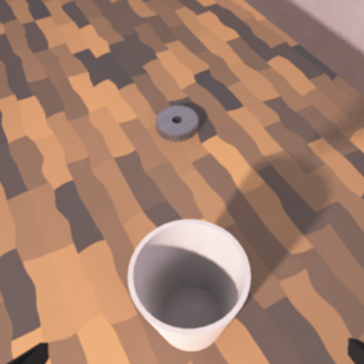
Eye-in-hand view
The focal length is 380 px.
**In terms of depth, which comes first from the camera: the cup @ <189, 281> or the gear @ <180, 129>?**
The cup

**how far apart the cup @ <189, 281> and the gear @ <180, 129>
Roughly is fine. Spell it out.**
One hundred sixty-nine millimetres

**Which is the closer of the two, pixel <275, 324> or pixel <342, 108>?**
Pixel <275, 324>

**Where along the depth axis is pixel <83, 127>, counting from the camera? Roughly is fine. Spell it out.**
Four hundred seventeen millimetres

